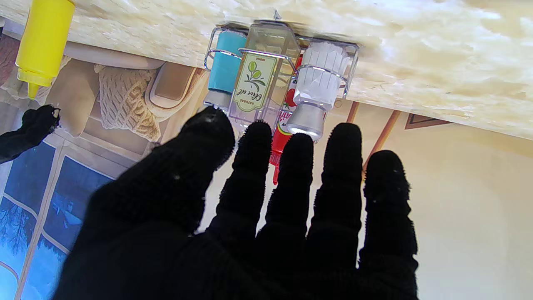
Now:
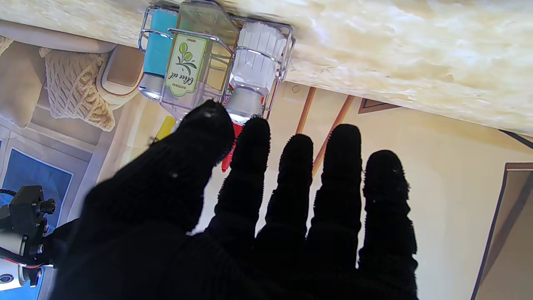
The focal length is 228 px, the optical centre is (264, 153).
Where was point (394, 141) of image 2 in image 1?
[442, 158]
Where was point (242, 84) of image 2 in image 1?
[307, 100]
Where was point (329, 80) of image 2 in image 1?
[378, 96]
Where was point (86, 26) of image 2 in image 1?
[142, 45]
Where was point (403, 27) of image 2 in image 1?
[484, 46]
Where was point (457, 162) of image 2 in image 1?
[517, 181]
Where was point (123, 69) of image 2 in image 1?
[169, 84]
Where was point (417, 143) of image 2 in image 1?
[471, 160]
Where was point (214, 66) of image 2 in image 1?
[280, 83]
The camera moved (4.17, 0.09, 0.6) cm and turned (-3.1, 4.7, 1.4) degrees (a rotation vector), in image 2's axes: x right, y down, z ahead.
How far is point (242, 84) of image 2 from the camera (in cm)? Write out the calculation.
In image 1: (307, 100)
Lens distortion: small
Without the rotation = (307, 100) rotated by (3.1, -4.7, -1.4) degrees = (287, 87)
Disparity in x = 287 − 242 = 45 px
Pixels from centre = 287 − 264 = 23 px
Depth = (focal length × move right − pixels from centre × move ahead) ÷ disparity = (228 × 4.17 − 23 × 0.6) ÷ 45 = (950.76 − 13.8) ÷ 45 = 936.96 ÷ 45 = 20.8 cm
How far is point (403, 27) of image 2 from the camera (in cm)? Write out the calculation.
In image 1: (484, 46)
Lens distortion: too large to triangulate
Depth ≈ 15.7 cm
